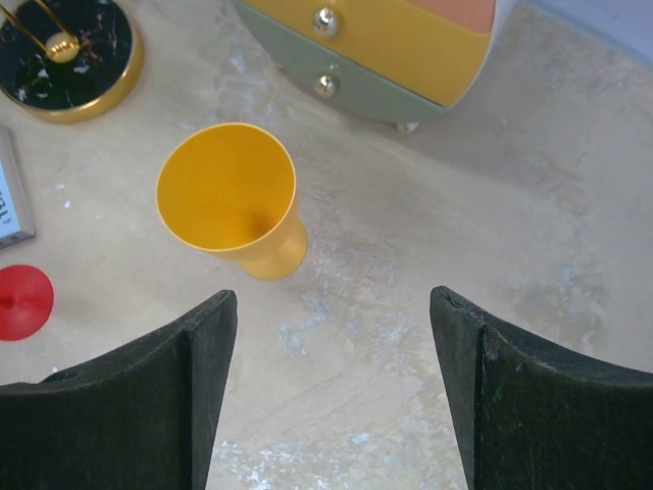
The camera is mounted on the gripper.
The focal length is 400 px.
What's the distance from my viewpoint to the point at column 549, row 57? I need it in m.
0.442
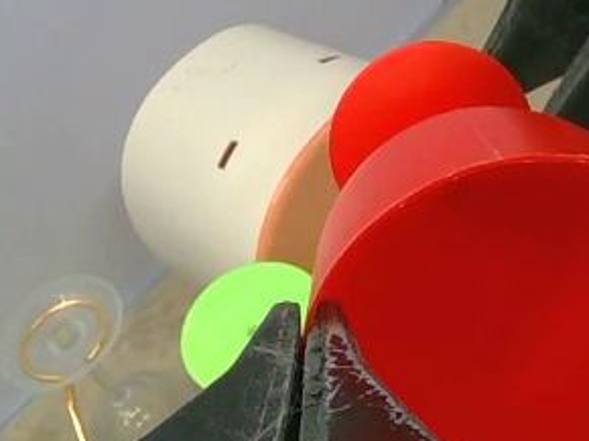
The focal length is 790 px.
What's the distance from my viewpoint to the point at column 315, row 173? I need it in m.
0.551
